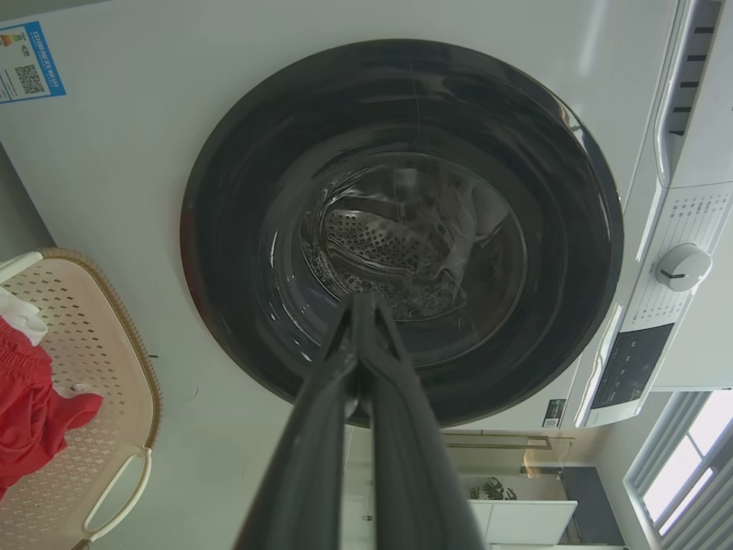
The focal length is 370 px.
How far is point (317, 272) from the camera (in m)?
0.51
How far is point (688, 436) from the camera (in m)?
2.49
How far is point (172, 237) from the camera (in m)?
0.45
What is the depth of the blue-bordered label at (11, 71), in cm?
33.5
